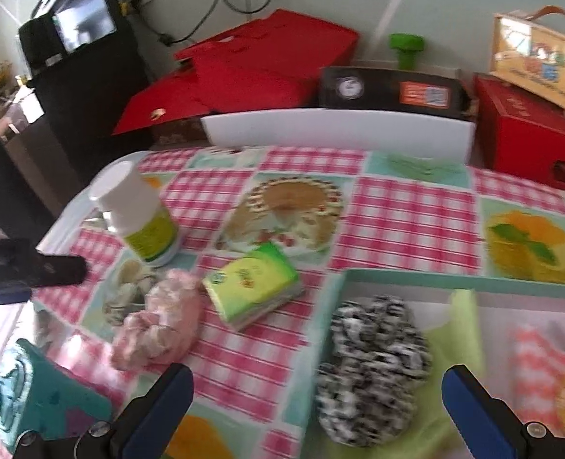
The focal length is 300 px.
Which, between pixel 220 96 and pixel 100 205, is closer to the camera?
pixel 100 205

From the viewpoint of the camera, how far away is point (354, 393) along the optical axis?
4.69 inches

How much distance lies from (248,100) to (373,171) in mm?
232

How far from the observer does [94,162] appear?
0.618 metres

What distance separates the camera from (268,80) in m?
0.383

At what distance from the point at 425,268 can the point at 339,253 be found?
0.071m

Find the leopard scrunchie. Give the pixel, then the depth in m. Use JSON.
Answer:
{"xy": [373, 367], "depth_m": 0.138}

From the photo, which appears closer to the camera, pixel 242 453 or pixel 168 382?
pixel 168 382

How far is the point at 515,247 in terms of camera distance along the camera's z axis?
20.1 cm

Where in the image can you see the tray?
(334, 285)

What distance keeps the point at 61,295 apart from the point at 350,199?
0.358m

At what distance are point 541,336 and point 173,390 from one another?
210 millimetres

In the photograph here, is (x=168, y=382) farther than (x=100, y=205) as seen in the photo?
No

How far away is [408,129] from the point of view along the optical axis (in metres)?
0.338

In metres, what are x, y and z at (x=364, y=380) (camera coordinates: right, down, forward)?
(0.039, 0.073, 0.128)

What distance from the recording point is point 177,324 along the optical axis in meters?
0.207

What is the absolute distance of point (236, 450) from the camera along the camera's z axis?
147 millimetres

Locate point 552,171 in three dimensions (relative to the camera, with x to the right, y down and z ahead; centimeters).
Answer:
(36.8, -10.3, 28.6)

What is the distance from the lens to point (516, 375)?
0.417 feet
